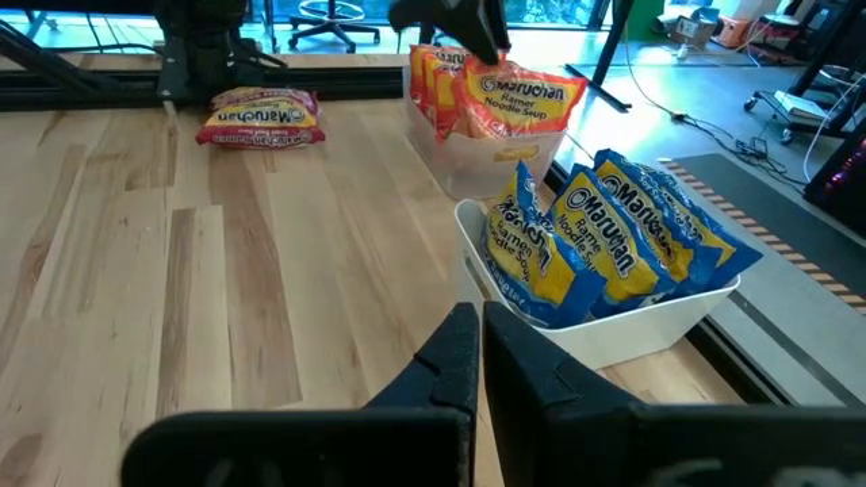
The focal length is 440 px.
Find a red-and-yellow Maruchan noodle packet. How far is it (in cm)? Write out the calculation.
Pixel: (516, 100)
Edge pixels: (455, 96), (573, 106)
Size in the image = sqrt((573 - 455)^2 + (106 - 96)^2) = 118 px
True size ≈ 12.4 cm
Distance from the camera = focal length * true size / size in the image = 440 * 12.4 / 118 = 46.2 cm
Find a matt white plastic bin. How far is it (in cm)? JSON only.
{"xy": [617, 338], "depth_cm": 30.7}
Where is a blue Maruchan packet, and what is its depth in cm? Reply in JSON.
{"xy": [548, 284], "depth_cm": 27.5}
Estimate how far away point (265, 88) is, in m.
0.542
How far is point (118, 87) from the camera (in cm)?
54.1
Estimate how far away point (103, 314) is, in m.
0.323
